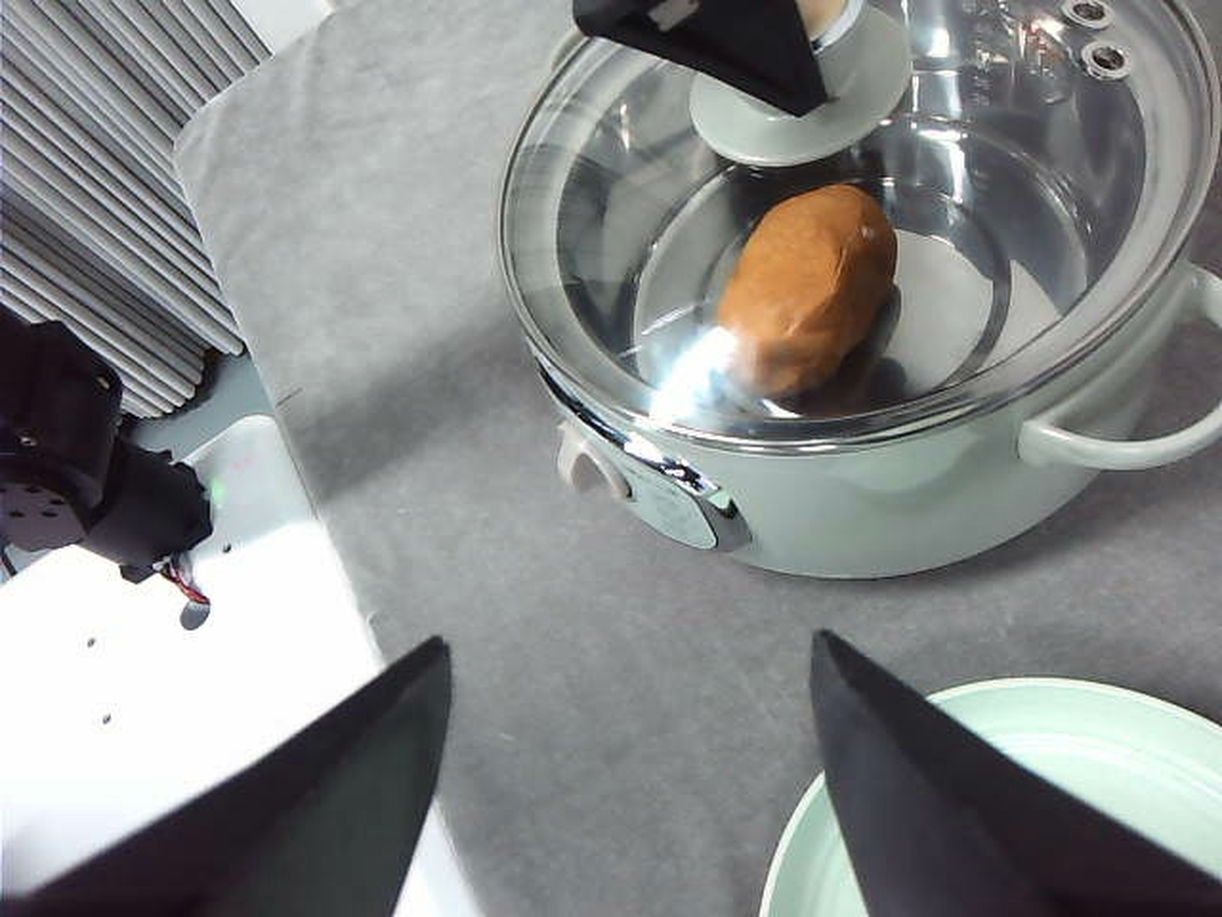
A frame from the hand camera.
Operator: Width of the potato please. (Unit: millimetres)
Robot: 65
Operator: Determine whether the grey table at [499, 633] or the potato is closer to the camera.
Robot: potato
